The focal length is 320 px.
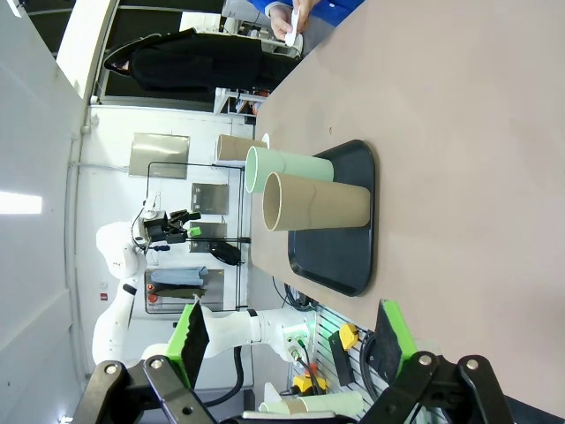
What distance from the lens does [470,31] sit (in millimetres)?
290

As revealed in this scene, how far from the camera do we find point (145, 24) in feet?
12.743

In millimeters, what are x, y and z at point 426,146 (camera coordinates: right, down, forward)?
(185, -100, 382)

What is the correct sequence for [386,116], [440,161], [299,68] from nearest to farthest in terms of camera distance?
1. [440,161]
2. [386,116]
3. [299,68]

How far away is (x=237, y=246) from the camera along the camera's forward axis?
14.049 ft

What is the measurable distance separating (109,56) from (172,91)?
641 millimetres

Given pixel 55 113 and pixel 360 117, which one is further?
pixel 55 113

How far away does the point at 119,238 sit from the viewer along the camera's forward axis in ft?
2.793

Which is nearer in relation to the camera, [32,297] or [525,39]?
[525,39]

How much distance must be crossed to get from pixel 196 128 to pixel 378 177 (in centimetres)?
409.4

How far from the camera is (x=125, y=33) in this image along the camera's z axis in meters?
3.793

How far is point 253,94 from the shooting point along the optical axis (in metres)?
3.102

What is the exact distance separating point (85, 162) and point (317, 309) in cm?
400.5

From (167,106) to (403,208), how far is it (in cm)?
431.5

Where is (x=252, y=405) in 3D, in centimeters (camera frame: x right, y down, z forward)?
(-48.1, 275.5, 431.5)

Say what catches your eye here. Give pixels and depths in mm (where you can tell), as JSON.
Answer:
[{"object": "mint cup", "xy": [287, 169]}, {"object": "tan cup", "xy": [318, 213], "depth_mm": 450}]

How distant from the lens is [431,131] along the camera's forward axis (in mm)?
373

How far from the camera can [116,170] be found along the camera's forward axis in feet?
12.517
